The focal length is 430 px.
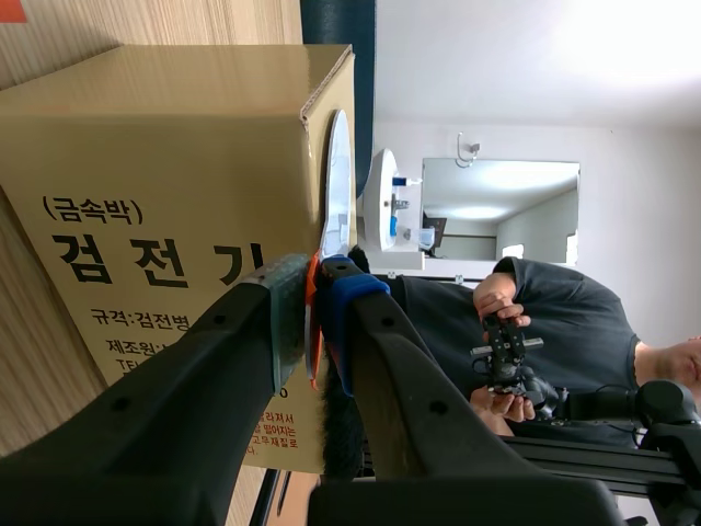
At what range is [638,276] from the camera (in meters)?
2.358

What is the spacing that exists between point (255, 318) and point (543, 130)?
270.9cm

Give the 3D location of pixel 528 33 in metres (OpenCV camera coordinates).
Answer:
(0.660, -0.873, 1.635)

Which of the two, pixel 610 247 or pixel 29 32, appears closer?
pixel 29 32

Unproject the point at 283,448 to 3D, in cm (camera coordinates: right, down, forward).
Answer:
(-3.4, 8.6, 19.5)

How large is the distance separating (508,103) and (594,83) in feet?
1.327

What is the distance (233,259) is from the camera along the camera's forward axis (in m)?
0.135

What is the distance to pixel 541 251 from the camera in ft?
9.191

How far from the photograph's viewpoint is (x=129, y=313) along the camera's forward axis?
15.7 centimetres

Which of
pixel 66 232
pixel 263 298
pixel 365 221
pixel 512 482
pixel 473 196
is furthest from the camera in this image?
pixel 473 196

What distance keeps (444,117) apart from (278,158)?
2527 mm

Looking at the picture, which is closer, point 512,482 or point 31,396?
point 512,482

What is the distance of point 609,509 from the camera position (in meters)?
0.042

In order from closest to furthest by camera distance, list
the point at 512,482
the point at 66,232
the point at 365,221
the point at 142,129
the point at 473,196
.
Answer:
1. the point at 512,482
2. the point at 142,129
3. the point at 66,232
4. the point at 365,221
5. the point at 473,196

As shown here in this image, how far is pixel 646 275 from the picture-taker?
235.0 centimetres

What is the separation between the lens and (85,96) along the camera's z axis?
4.91 inches

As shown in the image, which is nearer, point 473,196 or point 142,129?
point 142,129

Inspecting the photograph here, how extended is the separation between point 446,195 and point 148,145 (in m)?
2.883

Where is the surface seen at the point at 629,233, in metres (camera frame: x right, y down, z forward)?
(1.520, -0.145, 2.372)

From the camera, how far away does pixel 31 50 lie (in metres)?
0.146

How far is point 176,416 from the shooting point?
0.062 m

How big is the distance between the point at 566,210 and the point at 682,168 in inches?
24.58

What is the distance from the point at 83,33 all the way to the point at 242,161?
113 millimetres
